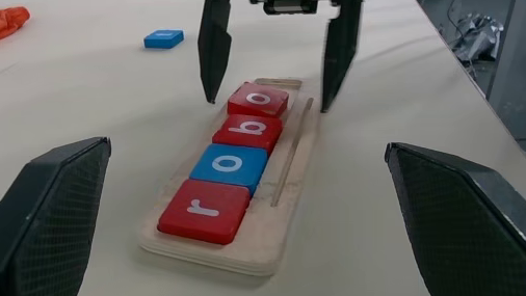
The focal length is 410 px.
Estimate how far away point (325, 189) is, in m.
0.19
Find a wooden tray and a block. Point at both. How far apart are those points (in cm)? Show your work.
Wooden tray: pixel (254, 253), depth ~ 15.1 cm
Block: pixel (205, 210), depth ~ 16.6 cm
Offset across the image ~ 2.3 cm
Depth offset = 16.6 - 15.1 = 1.5 cm
Straight-line distance = sqrt(offset across the image**2 + depth offset**2) = sqrt(2.3**2 + 1.5**2) = 2.7 cm
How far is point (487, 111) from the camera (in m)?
0.24
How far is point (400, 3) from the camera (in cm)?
45.9
